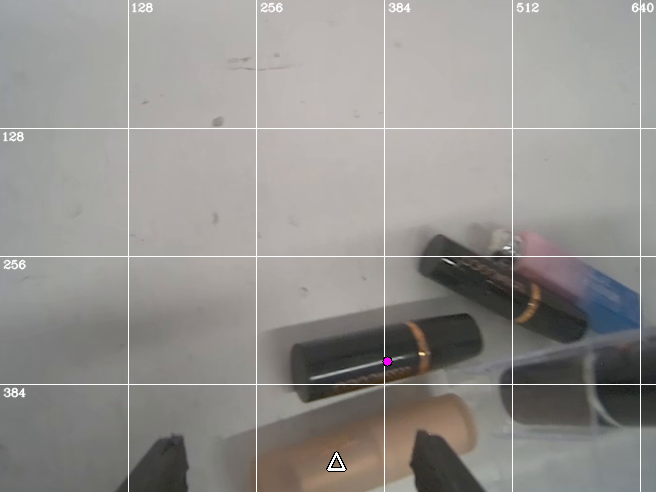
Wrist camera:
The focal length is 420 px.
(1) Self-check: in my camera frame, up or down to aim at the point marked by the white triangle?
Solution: down
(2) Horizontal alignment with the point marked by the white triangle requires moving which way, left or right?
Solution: right
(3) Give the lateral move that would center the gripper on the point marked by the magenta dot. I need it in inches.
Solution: 1.6 to the right
